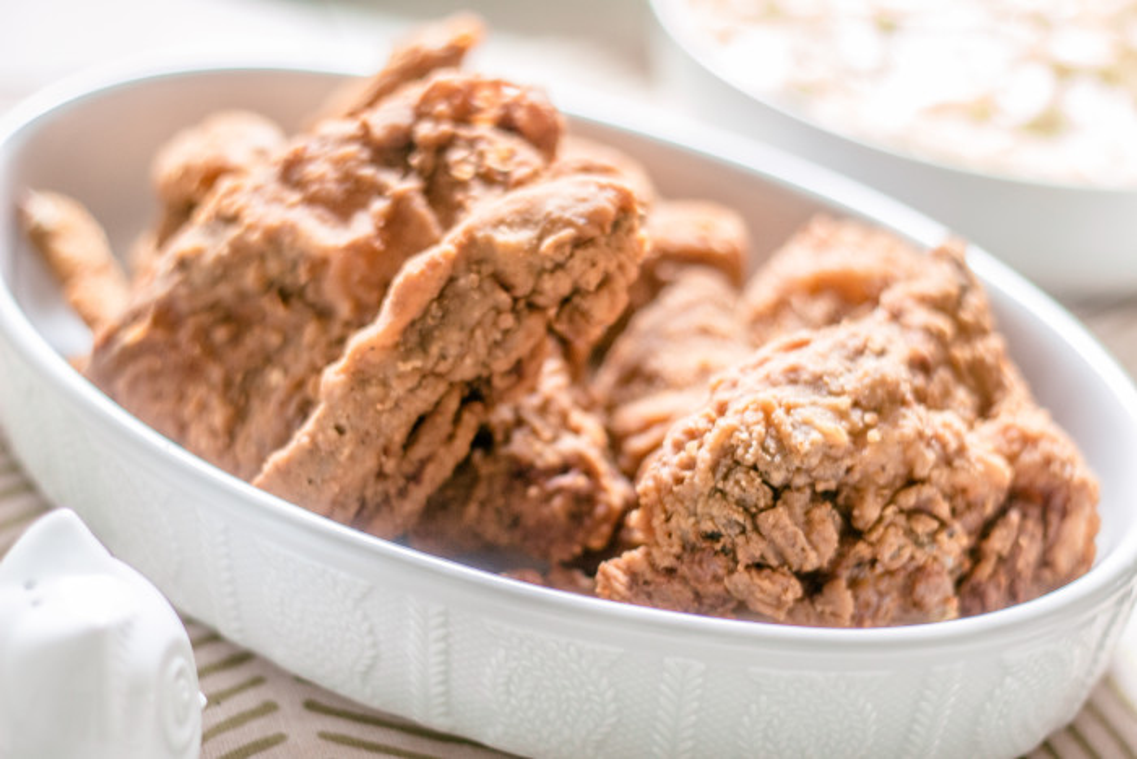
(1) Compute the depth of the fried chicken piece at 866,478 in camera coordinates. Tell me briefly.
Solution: About 38.9 centimetres.
